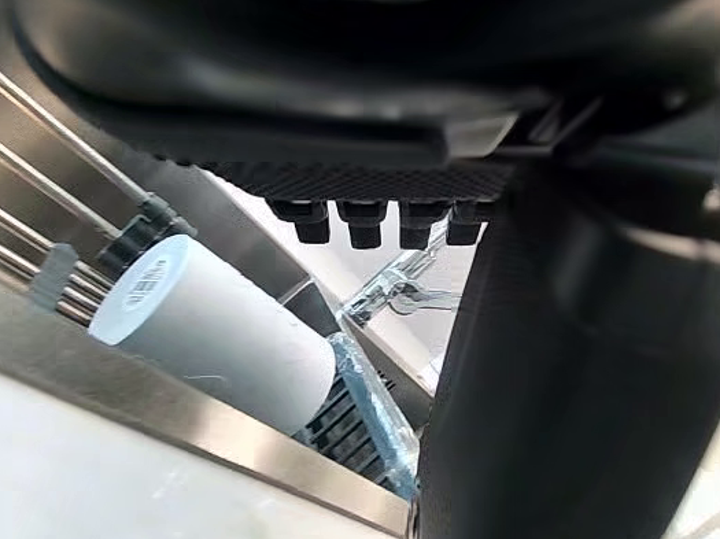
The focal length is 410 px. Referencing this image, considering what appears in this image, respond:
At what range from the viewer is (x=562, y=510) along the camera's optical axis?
0.048 m

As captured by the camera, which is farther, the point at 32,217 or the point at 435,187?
the point at 32,217

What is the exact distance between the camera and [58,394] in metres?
0.118

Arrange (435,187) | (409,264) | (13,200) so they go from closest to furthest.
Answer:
(435,187)
(13,200)
(409,264)

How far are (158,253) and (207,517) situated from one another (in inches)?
7.13

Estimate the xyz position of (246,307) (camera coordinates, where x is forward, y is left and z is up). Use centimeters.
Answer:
(24.2, 6.6, -2.3)

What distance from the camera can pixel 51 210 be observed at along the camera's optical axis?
1.184 feet

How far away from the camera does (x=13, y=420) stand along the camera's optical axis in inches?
3.98

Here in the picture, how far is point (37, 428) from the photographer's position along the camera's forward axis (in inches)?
4.09

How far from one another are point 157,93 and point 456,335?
0.053 metres

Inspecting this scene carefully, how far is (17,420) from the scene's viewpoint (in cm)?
10.2

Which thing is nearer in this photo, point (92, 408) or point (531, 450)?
point (531, 450)

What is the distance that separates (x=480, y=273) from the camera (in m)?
0.061

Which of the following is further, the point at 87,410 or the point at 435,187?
the point at 87,410

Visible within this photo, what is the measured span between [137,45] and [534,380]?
5.8cm

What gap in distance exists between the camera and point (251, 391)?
0.230 m

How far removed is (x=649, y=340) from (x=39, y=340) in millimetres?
152

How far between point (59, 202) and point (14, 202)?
29 millimetres

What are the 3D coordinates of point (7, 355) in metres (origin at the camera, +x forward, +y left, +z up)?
(0.115, 0.096, -0.024)

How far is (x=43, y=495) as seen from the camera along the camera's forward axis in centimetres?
9.0

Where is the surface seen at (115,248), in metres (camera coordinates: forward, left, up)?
(0.287, 0.162, 0.013)

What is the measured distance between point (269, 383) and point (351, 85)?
0.215m

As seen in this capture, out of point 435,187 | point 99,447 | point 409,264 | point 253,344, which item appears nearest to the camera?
point 435,187
